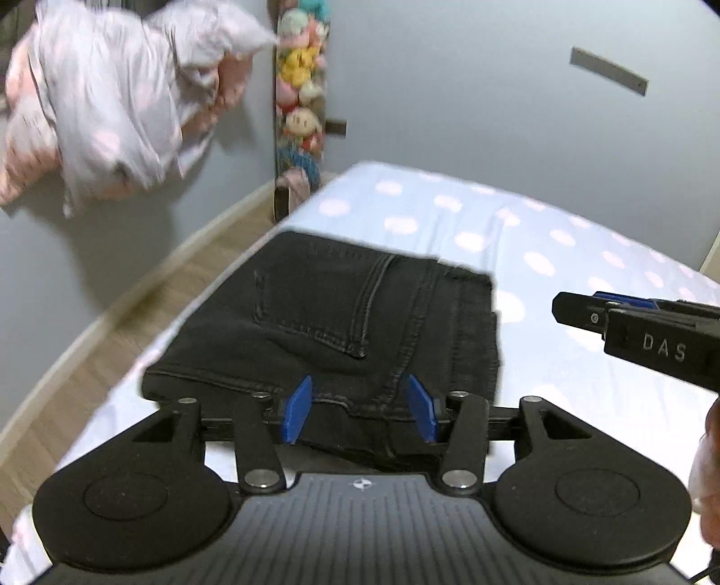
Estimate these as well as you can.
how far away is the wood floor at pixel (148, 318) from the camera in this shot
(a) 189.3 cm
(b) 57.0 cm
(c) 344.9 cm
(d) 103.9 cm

d

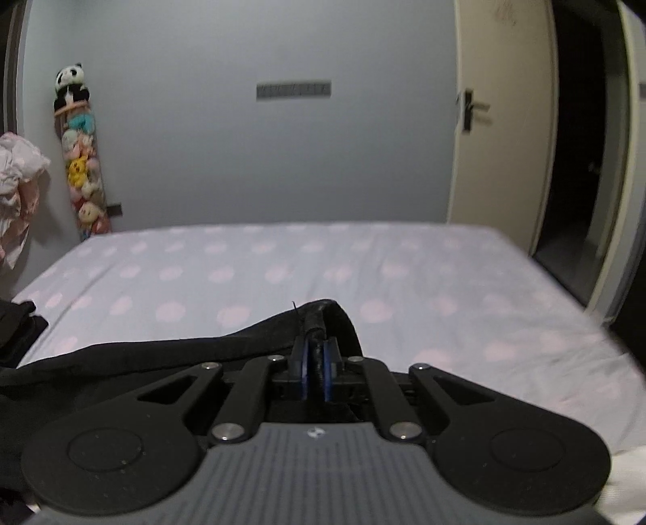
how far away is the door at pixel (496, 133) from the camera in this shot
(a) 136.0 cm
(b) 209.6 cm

a

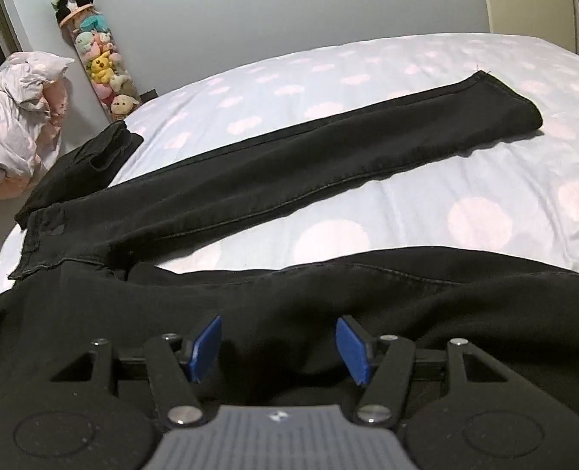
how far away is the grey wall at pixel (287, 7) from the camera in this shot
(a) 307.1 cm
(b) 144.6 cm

b

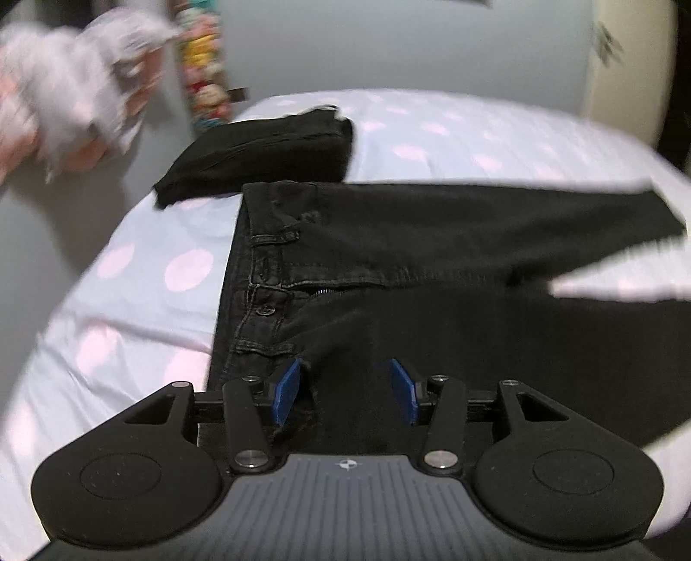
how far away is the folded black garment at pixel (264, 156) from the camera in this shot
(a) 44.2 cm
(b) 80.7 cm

a

